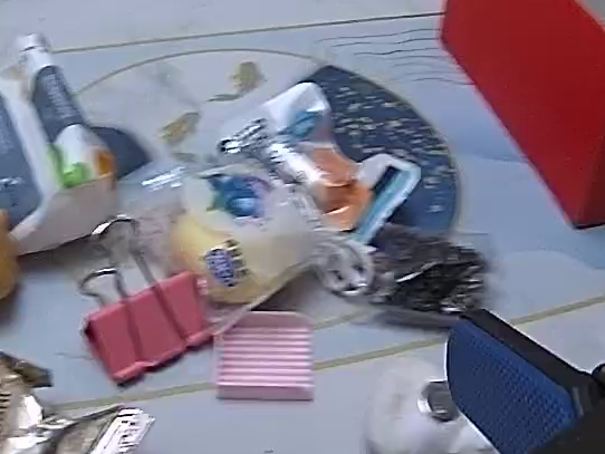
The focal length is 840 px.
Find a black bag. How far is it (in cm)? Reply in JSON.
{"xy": [430, 270], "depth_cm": 36.6}
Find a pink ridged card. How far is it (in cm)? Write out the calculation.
Location: (265, 356)
Opposite edges: (218, 356), (313, 356)
Apparent size = 313 - 218 = 95 px
Real size ≈ 4.3 cm
Depth = focal length × real size / apparent size = 840 × 4.3 / 95 = 38.0 cm
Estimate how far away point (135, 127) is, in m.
0.505
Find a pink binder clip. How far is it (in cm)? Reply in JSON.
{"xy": [147, 320], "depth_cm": 35.8}
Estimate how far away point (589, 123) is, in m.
0.401
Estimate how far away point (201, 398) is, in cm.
34.5
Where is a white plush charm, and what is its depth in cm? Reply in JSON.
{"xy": [415, 417], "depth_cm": 30.5}
